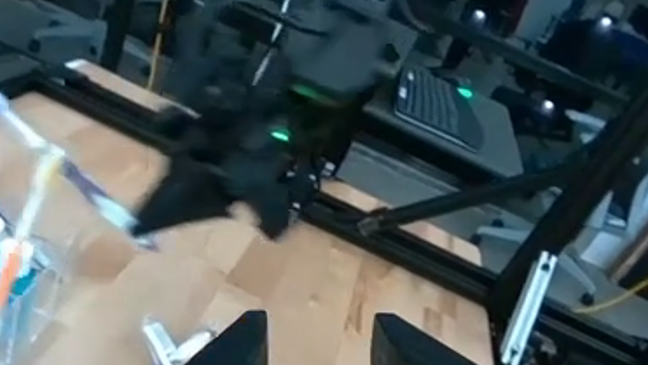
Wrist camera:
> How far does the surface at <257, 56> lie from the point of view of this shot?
around 39.0 cm
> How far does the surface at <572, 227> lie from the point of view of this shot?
around 72.9 cm
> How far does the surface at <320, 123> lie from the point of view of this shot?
around 42.0 cm
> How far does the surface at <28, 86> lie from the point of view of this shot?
around 77.9 cm
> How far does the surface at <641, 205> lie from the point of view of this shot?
around 325.0 cm
